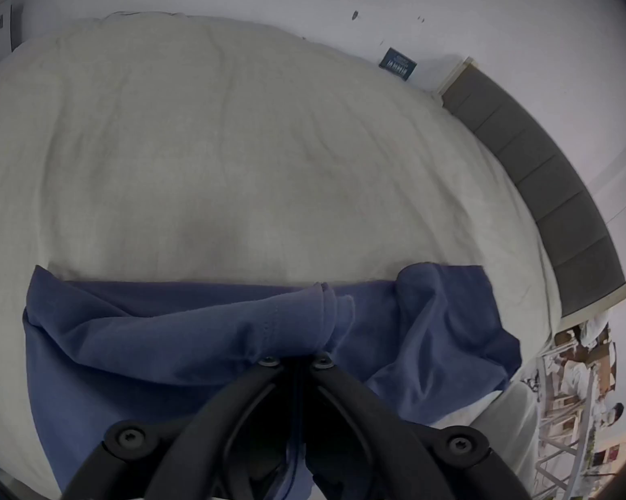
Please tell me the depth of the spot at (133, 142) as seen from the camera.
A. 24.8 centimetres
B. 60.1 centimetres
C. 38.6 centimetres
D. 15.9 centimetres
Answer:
D. 15.9 centimetres
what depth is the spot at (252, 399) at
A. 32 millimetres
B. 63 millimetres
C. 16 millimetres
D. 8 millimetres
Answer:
B. 63 millimetres
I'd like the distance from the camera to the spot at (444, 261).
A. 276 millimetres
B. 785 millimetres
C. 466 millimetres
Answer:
A. 276 millimetres
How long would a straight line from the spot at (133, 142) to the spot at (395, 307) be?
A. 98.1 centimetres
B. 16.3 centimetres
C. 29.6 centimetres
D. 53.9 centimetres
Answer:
C. 29.6 centimetres
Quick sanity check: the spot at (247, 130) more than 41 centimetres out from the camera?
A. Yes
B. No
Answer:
B. No
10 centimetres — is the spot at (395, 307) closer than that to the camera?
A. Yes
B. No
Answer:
B. No
